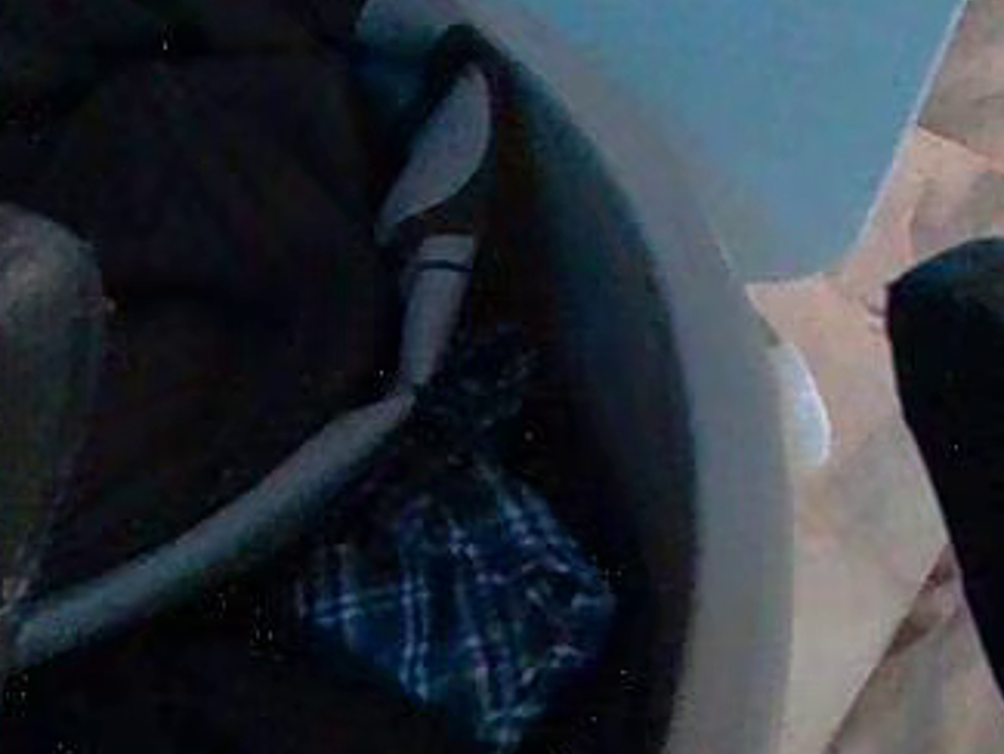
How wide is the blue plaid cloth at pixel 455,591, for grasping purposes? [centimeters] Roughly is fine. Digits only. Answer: 5
